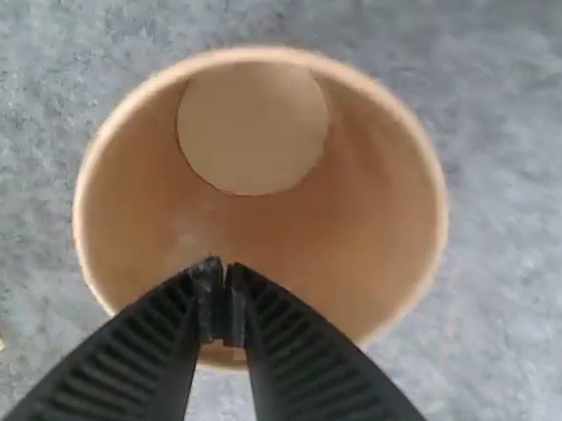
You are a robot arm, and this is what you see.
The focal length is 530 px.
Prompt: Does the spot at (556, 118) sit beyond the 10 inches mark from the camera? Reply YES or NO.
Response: NO

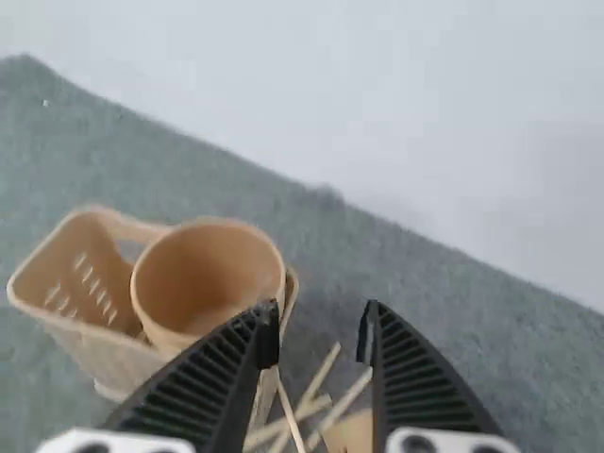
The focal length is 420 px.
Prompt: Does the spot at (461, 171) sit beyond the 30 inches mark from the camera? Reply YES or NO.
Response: NO

